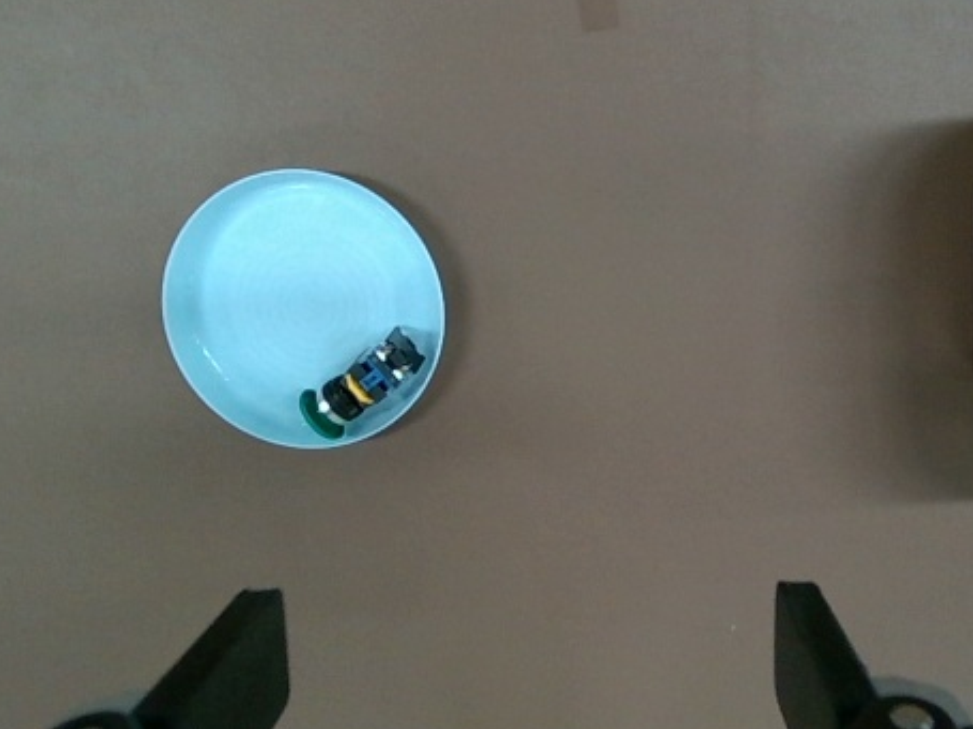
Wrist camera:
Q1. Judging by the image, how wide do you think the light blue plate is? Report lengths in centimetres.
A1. That'd be about 18.3 cm.

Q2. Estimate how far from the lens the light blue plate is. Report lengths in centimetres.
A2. The depth is 54.6 cm.

